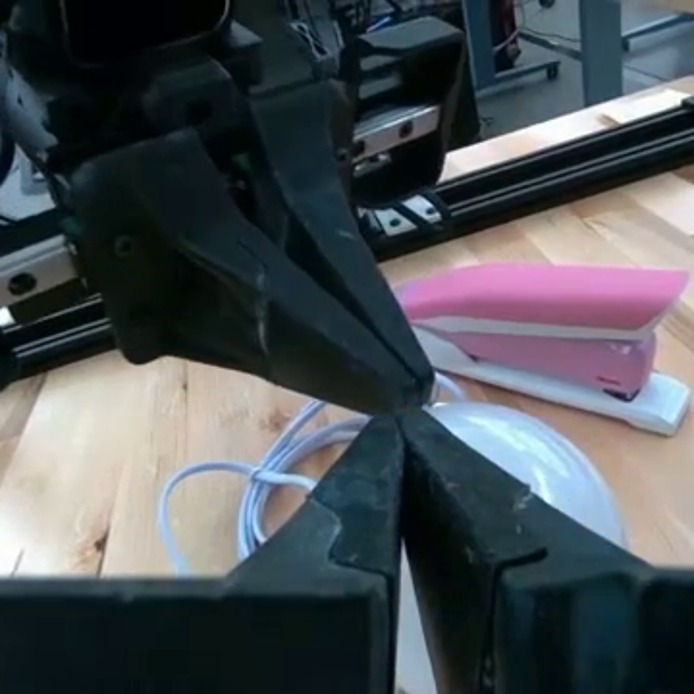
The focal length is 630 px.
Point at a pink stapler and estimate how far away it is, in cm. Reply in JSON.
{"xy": [538, 328], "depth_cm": 28.1}
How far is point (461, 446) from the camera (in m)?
0.092
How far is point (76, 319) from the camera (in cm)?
49.7
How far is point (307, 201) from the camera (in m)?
0.144
